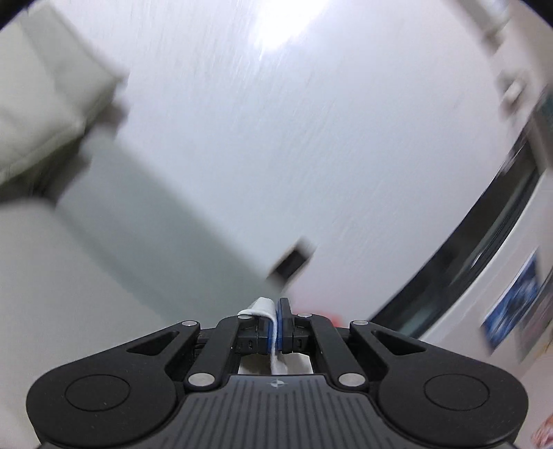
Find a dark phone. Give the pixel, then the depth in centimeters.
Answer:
[294,262], 84.4 centimeters

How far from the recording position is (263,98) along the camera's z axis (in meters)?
0.71

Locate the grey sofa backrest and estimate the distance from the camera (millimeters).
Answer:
[145, 221], 653 millimeters

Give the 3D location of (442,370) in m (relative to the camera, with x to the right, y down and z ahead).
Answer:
(0.046, 0.036, 0.055)

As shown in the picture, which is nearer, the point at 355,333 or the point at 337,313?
the point at 355,333

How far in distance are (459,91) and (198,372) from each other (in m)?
1.18

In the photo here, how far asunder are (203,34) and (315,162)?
0.60 meters

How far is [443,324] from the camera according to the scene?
1103mm

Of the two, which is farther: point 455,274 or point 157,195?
point 455,274

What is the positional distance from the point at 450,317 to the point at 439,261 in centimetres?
33.2

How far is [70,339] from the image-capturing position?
1.116 ft

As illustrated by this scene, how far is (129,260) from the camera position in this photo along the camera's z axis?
0.63m

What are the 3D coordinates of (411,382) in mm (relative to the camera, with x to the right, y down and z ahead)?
(35, 37, 54)

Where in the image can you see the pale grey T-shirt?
[262,307]

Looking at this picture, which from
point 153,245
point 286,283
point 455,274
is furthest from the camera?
point 455,274

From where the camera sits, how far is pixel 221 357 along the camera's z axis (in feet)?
0.23

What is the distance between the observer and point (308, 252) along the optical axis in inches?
33.87

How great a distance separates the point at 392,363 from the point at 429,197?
0.96 meters

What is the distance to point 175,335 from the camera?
0.283ft

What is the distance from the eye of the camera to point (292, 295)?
901 millimetres
